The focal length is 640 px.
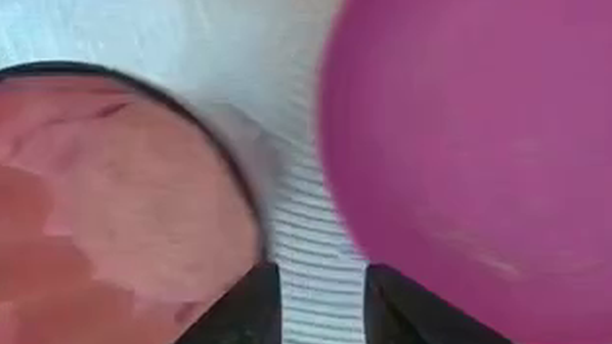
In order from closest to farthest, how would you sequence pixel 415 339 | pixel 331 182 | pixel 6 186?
pixel 415 339 < pixel 6 186 < pixel 331 182

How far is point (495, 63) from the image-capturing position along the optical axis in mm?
272

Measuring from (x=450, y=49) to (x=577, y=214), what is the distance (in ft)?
0.293

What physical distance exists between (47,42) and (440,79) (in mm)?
177

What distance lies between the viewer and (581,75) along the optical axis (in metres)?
0.272

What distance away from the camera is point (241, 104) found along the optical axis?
0.932 ft

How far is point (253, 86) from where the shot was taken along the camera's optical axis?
282mm

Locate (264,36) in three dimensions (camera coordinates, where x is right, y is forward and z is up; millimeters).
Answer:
(-18, 278, 60)

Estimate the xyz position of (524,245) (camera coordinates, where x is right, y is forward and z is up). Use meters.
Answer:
(0.095, 0.281, -0.032)

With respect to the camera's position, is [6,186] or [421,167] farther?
[421,167]

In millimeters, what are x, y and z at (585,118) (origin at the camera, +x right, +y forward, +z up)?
(117, 274, 23)

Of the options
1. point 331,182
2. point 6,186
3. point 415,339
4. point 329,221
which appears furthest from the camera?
point 329,221

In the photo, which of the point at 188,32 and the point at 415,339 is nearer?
the point at 415,339

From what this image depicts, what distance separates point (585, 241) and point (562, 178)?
29mm

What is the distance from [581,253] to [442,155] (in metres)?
0.073

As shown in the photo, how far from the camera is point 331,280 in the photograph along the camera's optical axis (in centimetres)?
29.3

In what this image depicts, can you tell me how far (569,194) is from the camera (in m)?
0.278

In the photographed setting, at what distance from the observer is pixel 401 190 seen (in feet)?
0.910

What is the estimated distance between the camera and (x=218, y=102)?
0.285 m

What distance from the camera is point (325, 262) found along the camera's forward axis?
11.50 inches

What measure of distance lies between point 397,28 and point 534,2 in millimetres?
57

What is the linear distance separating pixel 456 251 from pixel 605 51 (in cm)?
10.3

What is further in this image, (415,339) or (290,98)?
(290,98)
